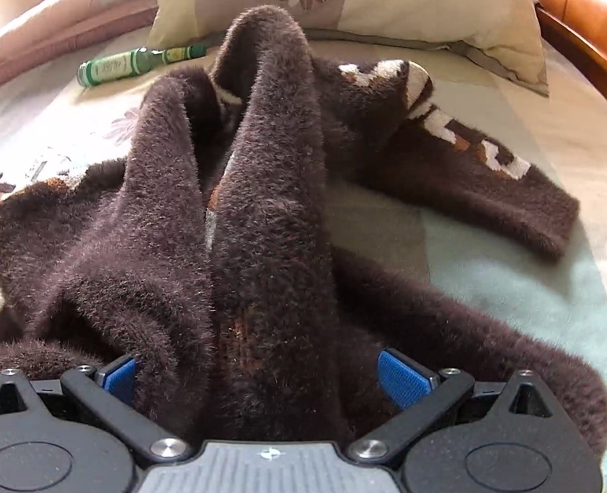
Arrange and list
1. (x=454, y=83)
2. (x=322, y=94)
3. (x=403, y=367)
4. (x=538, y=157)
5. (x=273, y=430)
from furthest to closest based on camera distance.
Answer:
1. (x=454, y=83)
2. (x=538, y=157)
3. (x=322, y=94)
4. (x=273, y=430)
5. (x=403, y=367)

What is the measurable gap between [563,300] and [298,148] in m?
0.228

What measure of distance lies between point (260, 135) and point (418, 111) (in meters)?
0.210

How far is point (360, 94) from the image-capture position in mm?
245

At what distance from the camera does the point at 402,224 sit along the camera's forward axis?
10.11 inches

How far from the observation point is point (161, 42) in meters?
0.486

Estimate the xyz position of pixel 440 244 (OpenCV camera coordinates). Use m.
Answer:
(0.104, -0.003, 0.245)

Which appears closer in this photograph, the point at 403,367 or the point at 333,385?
the point at 403,367

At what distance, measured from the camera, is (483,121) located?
0.340 m

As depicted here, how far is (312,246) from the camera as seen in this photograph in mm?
165

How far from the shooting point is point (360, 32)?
0.448 metres

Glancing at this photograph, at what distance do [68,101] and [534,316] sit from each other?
0.702m

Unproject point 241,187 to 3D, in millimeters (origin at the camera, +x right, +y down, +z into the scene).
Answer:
(-35, -33, 189)

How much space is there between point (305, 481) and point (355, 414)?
0.124 metres

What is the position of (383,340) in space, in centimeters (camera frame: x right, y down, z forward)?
(4.6, 5.2, 18.5)

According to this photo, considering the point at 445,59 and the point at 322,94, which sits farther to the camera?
the point at 445,59

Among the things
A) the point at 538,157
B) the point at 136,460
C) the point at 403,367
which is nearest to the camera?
the point at 136,460

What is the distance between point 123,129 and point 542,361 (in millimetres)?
461

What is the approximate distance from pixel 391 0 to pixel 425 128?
0.865 feet

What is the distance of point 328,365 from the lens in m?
0.151

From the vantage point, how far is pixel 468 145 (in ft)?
0.962

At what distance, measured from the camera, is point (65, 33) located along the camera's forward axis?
0.623 m
